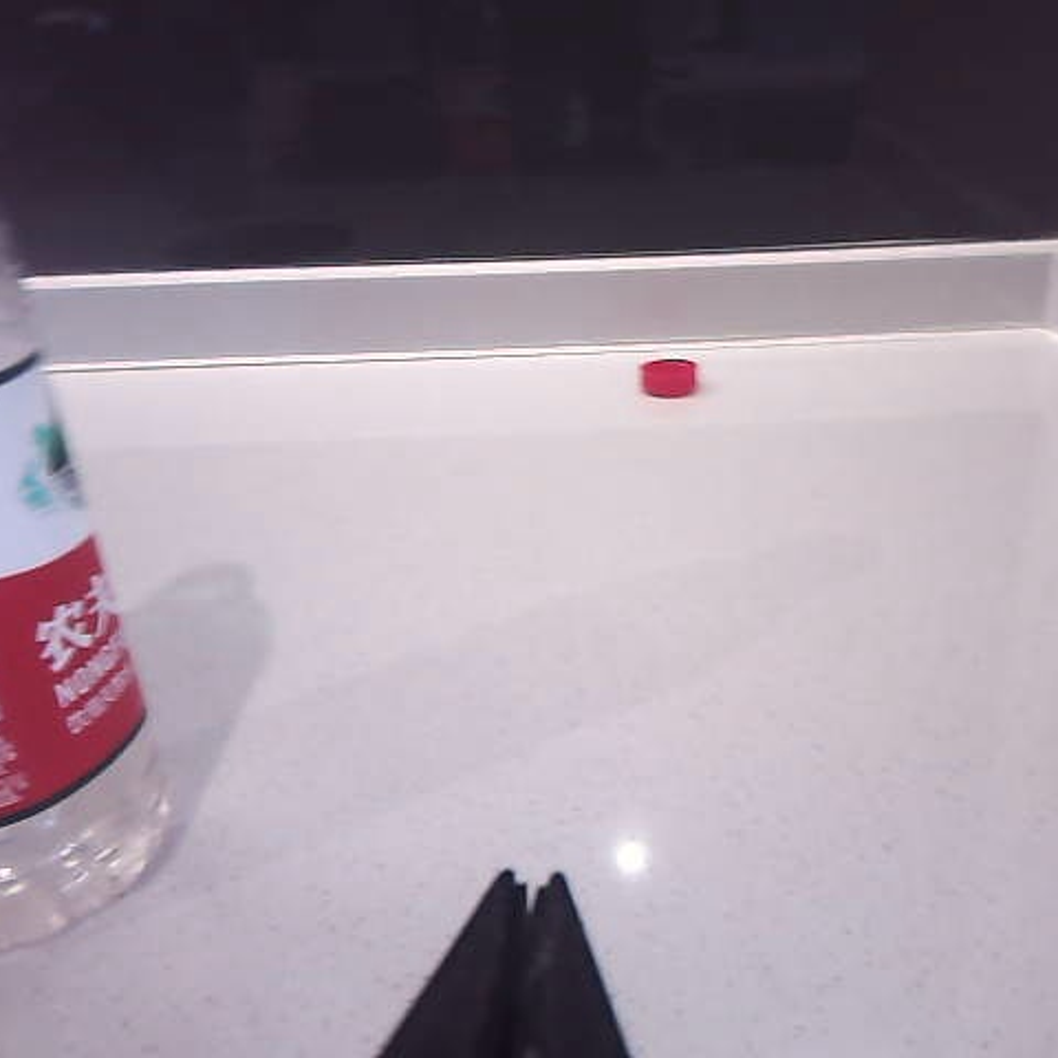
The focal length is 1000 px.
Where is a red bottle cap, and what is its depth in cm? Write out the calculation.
Location: (666, 375)
Opposite edges: (640, 378), (699, 378)
Apparent span = 699 − 640 = 59 px
Physical span ≈ 3.3 cm
Depth = focal length × physical span / apparent span = 1000 × 3.3 / 59 = 55.9 cm
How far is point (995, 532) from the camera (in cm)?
39.5
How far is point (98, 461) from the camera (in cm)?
48.8
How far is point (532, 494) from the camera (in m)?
0.440
